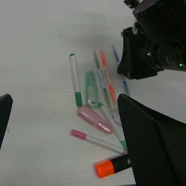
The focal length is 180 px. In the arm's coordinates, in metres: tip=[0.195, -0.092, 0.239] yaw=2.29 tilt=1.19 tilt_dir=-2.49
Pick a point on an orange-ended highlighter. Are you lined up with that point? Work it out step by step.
Orange-ended highlighter: at (112, 166)
Going straight down, the gripper lands at: (46, 127)
Offset right in the picture ≈ 0.133 m
Offset up in the picture ≈ -0.075 m
Picture right, in the arm's axes = (cos(yaw), sin(yaw)) = (cos(2.29), sin(2.29)) = (-0.659, 0.752)
Picture up, in the arm's axes = (-sin(yaw), cos(yaw)) = (-0.752, -0.659)
Move = offset right × picture right + offset up × picture up = 0.133 × (-0.659, 0.752) + (-0.075) × (-0.752, -0.659) = (-0.031, 0.149) m
Goal = tip + move = (0.195, -0.092) + (-0.031, 0.149) = (0.164, 0.057) m
Distance to move = √((-0.031)² + 0.149²) = 0.152 m
Lined up (within 0.02 m)? 0.152 ≥ 0.02, so no
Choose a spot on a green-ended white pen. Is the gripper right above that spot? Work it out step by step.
Green-ended white pen: at (75, 80)
Going straight down, the gripper lands at: (46, 127)
Offset right in the picture ≈ 0.058 m
Offset up in the picture ≈ 0.101 m
Picture right, in the arm's axes = (cos(yaw), sin(yaw)) = (cos(2.29), sin(2.29)) = (-0.659, 0.752)
Picture up, in the arm's axes = (-sin(yaw), cos(yaw)) = (-0.752, -0.659)
Move = offset right × picture right + offset up × picture up = 0.058 × (-0.659, 0.752) + 0.101 × (-0.752, -0.659) = (-0.114, -0.023) m
Goal = tip + move = (0.195, -0.092) + (-0.114, -0.023) = (0.081, -0.115) m
Distance to move = √((-0.114)² + (-0.023)²) = 0.116 m
Lined up (within 0.02 m)? 0.116 ≥ 0.02, so no
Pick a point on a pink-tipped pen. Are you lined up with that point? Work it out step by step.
Pink-tipped pen: at (96, 140)
Going straight down, the gripper lands at: (46, 127)
Offset right in the picture ≈ 0.105 m
Offset up in the picture ≈ -0.026 m
Picture right, in the arm's axes = (cos(yaw), sin(yaw)) = (cos(2.29), sin(2.29)) = (-0.659, 0.752)
Picture up, in the arm's axes = (-sin(yaw), cos(yaw)) = (-0.752, -0.659)
Move = offset right × picture right + offset up × picture up = 0.105 × (-0.659, 0.752) + (-0.026) × (-0.752, -0.659) = (-0.050, 0.096) m
Goal = tip + move = (0.195, -0.092) + (-0.050, 0.096) = (0.145, 0.004) m
Distance to move = √((-0.050)² + 0.096²) = 0.108 m
Lined up (within 0.02 m)? 0.108 ≥ 0.02, so no
